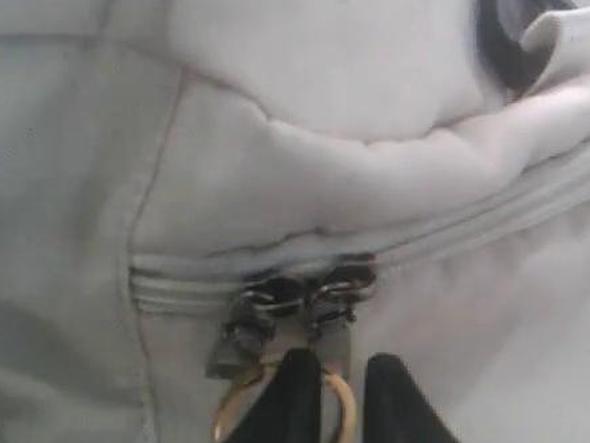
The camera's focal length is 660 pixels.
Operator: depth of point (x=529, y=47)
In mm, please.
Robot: 160 mm
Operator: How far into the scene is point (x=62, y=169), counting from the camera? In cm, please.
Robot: 12.0 cm
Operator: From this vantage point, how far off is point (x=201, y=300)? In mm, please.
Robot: 122 mm
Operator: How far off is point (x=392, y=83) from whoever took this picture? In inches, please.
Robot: 5.3 in
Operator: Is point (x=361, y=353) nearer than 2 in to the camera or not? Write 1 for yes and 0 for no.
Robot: 0
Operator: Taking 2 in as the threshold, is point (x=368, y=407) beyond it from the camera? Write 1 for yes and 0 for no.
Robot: 1
